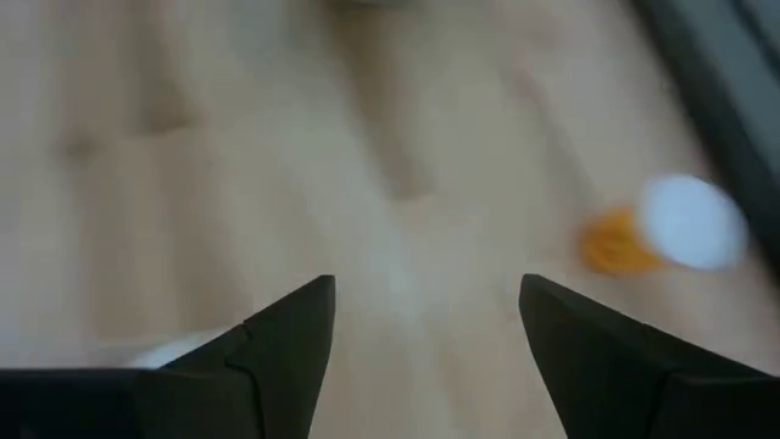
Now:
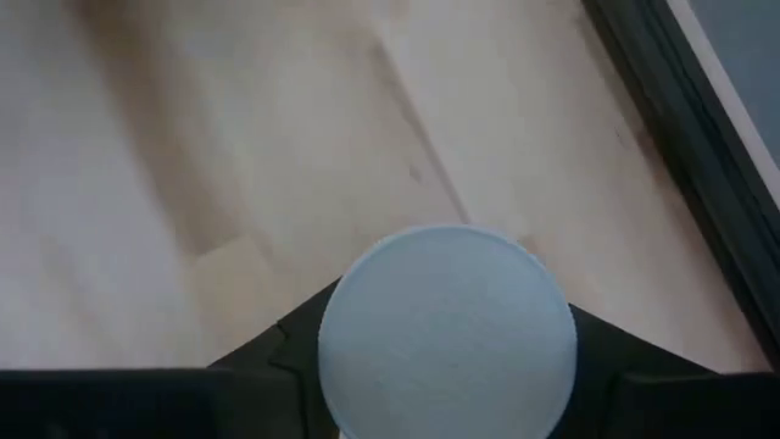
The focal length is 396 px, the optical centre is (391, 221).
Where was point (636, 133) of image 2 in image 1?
[697, 166]
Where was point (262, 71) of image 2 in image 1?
[449, 87]
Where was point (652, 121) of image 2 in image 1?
[708, 158]
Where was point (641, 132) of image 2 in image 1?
[700, 165]
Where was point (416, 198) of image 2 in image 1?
[553, 186]
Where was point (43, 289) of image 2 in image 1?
[269, 212]
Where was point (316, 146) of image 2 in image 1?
[484, 141]
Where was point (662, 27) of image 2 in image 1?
[716, 99]
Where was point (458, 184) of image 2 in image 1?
[582, 181]
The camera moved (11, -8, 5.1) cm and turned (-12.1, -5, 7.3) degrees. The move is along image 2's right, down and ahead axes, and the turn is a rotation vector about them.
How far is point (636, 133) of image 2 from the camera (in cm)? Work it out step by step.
Same point in image 1: (697, 166)
Lens distortion: small
With the camera's turn undone = (697, 166) rotated by (12.1, 5, -7.3) degrees = (764, 21)
Shift in x = 764 - 636 = 128 px
Pixels from centre = 764 - 391 = 373 px
Depth = (focal length * move right - pixels from centre * move ahead) / shift = (396 * 11 - 373 * 5.1) / 128 = (4356 - 1902.3) / 128 = 2453.7 / 128 = 19.2 cm
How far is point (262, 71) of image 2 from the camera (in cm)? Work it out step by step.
Same point in image 1: (449, 87)
Lens distortion: small
With the camera's turn undone = (449, 87) rotated by (12.1, 5, -7.3) degrees = (467, -28)
Shift in x = 467 - 262 = 205 px
Pixels from centre = 467 - 391 = 76 px
Depth = (focal length * move right - pixels from centre * move ahead) / shift = (396 * 11 - 76 * 5.1) / 205 = (4356 - 387.6) / 205 = 3968.4 / 205 = 19.4 cm
